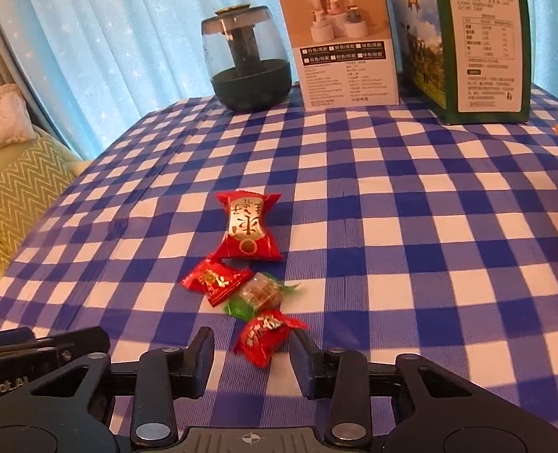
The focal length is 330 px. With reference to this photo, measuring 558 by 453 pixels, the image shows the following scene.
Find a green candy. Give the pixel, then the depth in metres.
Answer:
(258,295), 0.201 metres

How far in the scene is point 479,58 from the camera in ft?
0.947

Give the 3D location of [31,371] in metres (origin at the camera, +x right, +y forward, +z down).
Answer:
(-0.097, 0.096, 0.056)

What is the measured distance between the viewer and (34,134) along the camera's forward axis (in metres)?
0.984

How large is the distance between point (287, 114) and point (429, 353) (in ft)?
1.211

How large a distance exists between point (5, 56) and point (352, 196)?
56.54 inches

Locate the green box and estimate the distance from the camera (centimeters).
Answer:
(474, 36), 27.3 centimeters

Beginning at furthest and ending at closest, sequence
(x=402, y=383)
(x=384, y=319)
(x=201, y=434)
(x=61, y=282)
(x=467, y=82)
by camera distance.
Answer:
1. (x=467, y=82)
2. (x=61, y=282)
3. (x=384, y=319)
4. (x=402, y=383)
5. (x=201, y=434)

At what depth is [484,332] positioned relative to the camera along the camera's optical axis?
0.159m

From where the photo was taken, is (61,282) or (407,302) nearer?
(407,302)

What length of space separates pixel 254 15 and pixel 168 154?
0.243m

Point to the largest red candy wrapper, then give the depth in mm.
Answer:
(246, 227), 233 mm

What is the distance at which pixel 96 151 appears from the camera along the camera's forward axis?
3.811ft

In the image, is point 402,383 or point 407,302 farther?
point 407,302

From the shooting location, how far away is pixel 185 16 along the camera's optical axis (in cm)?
70.1

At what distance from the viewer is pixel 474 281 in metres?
0.187

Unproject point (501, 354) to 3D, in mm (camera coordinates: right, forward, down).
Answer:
(126, 146, 67)

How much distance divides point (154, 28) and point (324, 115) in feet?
2.119

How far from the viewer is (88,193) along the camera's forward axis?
40.3 cm

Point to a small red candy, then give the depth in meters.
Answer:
(216, 281), 0.211 meters

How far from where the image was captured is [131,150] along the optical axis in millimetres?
493
